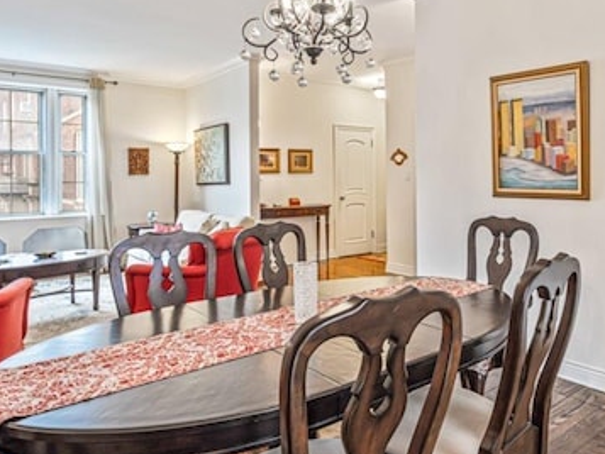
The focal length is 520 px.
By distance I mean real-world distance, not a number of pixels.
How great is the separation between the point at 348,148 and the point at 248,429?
6.67m

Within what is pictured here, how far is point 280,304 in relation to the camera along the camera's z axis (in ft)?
7.32

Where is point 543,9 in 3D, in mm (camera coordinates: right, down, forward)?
(1459, -1321, 2850)

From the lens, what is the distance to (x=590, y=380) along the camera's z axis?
2.84 meters

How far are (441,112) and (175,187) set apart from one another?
16.8 ft

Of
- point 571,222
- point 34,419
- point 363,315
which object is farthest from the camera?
point 571,222

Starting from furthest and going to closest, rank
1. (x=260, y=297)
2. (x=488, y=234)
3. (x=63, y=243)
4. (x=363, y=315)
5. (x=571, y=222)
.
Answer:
(x=63, y=243), (x=488, y=234), (x=571, y=222), (x=260, y=297), (x=363, y=315)

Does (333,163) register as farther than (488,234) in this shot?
Yes

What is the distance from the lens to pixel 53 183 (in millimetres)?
7109

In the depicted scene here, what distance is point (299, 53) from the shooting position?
2.49 meters

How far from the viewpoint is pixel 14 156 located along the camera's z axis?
694cm

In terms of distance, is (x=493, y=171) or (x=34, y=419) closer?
(x=34, y=419)

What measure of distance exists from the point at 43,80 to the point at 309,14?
564 cm

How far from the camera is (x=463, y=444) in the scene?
1.53 meters

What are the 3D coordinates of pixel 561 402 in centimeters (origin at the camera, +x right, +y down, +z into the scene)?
(140, 94, 271)

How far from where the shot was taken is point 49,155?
7.10m

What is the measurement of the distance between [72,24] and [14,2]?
60 cm

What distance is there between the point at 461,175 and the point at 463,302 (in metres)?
1.58

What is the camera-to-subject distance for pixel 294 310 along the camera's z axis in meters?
2.08

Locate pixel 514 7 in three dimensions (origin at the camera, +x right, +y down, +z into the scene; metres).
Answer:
(1.35, -1.40, 3.01)

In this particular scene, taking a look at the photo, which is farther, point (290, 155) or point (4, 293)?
point (290, 155)

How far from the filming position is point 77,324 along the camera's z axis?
480 centimetres

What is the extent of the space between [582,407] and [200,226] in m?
4.38
